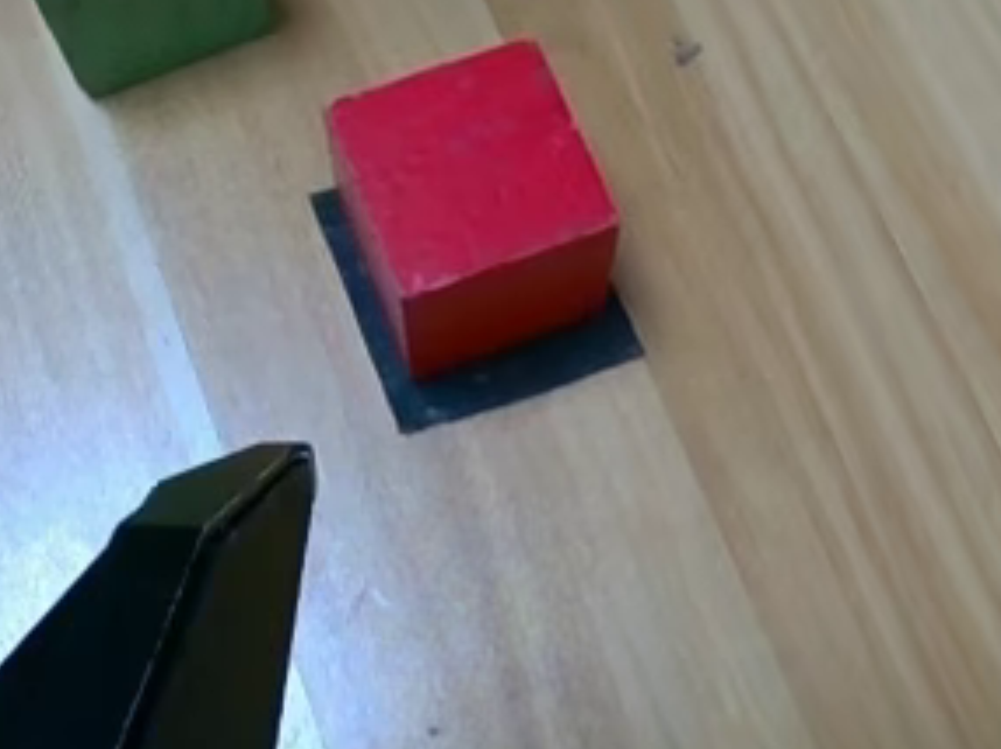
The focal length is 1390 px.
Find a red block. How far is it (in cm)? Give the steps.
Location: (470, 183)
Opposite edges: (432, 72), (527, 339)
Size in the image = √((527 − 432)² + (339 − 72)²) = 283 px
Real size ≈ 5.0 cm
Depth = focal length × real size ÷ size in the image = 1390 × 5.0 ÷ 283 = 24.6 cm
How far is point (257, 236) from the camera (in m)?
0.263
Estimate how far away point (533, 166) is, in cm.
23.3
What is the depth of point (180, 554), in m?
0.100
